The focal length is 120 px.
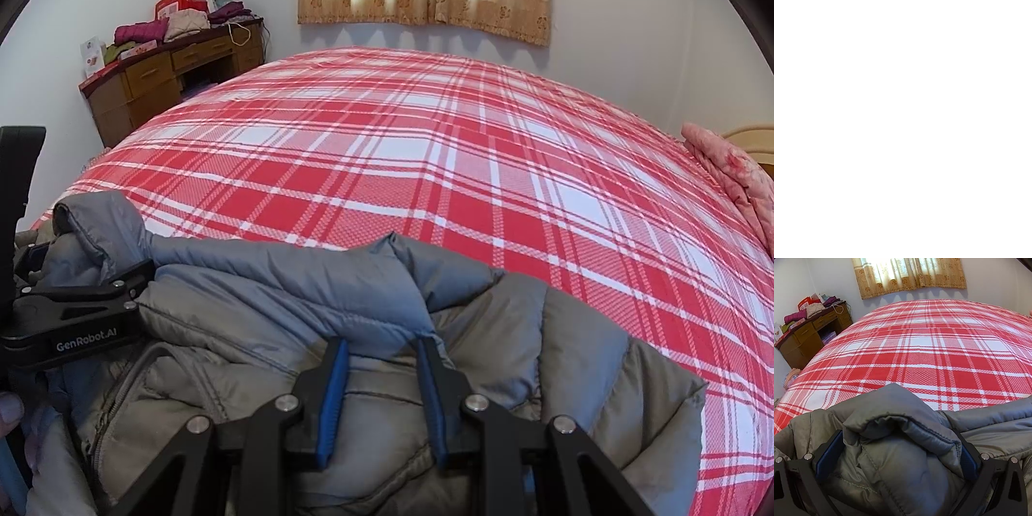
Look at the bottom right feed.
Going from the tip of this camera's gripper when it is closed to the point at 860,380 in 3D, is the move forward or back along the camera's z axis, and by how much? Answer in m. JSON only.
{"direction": "forward", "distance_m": 0.042}

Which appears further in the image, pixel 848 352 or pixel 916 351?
pixel 848 352

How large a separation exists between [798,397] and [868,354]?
6.72 inches

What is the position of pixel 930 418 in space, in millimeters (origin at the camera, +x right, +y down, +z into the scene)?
(19, 22, 82)

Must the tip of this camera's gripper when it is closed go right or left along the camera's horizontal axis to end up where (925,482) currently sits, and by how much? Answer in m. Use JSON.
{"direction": "right", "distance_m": 0.024}

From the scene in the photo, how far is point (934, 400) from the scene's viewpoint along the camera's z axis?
0.126m

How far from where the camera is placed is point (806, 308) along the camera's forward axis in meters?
0.984

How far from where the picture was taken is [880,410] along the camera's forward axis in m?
0.076

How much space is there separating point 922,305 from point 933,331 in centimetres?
42.8

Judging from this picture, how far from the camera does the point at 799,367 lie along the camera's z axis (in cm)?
110.9

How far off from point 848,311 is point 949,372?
2124mm

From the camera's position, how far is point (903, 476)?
0.060 m

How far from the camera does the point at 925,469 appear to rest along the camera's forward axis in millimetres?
66

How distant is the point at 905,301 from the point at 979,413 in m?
0.917

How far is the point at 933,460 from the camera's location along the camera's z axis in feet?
0.244

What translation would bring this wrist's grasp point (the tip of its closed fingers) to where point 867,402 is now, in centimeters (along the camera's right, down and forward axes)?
(-1.7, -3.2, -4.1)

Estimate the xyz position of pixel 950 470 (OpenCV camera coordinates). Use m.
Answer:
(0.037, 0.060, 0.070)

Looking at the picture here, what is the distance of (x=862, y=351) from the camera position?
23.8 cm

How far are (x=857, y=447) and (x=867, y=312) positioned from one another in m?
2.054

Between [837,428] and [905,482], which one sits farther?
[837,428]

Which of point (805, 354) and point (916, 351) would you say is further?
point (805, 354)

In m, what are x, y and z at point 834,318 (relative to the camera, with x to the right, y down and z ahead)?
(-0.924, -0.976, 1.319)

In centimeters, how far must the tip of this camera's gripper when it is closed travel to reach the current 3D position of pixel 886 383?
5.7

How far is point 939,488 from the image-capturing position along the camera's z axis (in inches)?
2.30

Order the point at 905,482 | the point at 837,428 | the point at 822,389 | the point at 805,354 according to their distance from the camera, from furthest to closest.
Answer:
the point at 805,354 → the point at 822,389 → the point at 837,428 → the point at 905,482

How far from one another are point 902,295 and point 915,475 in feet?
6.198

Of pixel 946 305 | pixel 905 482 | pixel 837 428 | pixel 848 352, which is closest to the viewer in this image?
pixel 905 482
